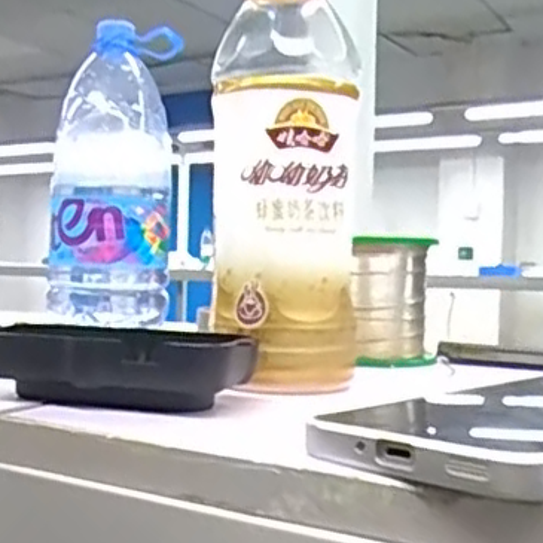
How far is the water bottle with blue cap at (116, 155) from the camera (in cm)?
69.3
